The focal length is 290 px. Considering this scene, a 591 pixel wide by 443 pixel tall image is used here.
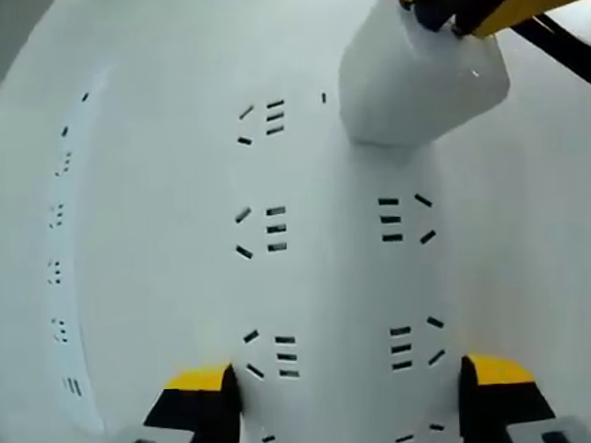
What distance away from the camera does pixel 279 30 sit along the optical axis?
0.514ft

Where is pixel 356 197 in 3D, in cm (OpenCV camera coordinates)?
(2.2, -0.9, 10.3)

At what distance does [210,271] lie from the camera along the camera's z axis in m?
0.13

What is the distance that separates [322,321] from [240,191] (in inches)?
2.46

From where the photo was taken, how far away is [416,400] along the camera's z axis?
0.273 feet

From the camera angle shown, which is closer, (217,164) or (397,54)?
(397,54)

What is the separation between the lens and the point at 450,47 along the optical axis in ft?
0.17

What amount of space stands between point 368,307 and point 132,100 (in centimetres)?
20.4

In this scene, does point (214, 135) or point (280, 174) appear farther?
point (214, 135)

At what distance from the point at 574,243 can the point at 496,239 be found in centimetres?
6.1

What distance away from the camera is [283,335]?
0.10 meters

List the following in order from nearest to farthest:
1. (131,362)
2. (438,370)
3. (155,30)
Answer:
(438,370) < (131,362) < (155,30)

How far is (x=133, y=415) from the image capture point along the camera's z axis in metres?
0.13

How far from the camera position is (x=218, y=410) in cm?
7.6

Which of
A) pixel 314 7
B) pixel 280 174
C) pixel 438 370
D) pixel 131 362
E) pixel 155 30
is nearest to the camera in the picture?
pixel 438 370

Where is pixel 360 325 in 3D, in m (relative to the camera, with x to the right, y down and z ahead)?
(0.022, 0.036, 0.093)

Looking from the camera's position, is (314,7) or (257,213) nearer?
(257,213)

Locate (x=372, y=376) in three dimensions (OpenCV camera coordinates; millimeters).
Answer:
(26, 55, 88)

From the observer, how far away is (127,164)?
0.521 feet

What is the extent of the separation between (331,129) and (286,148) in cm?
2.0

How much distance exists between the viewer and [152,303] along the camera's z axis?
0.14 metres

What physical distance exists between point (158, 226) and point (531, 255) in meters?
0.20

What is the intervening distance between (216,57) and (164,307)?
155 millimetres
